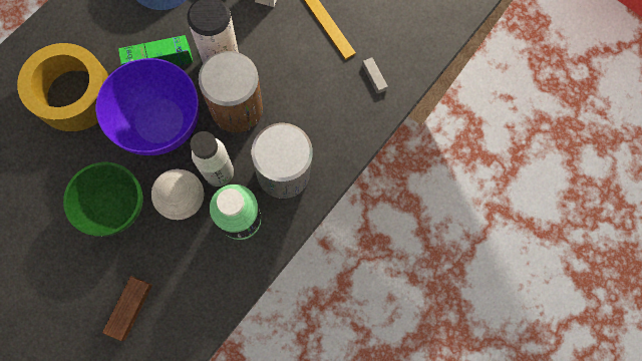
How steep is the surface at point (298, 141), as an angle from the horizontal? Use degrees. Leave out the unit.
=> 0
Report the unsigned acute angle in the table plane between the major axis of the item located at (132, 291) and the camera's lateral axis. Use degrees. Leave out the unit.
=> 67
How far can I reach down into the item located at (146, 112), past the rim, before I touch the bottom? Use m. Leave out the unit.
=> 0.062
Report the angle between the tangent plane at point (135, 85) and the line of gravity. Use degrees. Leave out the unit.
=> 33
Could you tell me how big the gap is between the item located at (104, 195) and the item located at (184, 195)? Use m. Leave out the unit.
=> 0.011
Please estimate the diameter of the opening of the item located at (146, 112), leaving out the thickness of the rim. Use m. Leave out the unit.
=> 0.126
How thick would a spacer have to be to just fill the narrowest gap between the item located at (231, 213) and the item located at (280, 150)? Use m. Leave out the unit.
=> 0.021
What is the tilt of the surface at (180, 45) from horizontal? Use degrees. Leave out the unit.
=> 1
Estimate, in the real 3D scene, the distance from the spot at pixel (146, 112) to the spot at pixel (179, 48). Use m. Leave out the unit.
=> 0.101
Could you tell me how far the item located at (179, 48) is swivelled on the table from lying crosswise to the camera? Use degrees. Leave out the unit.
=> 15
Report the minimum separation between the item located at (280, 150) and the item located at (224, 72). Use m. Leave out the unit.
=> 0.043
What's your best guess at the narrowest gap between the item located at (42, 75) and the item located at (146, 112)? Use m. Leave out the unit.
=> 0.010
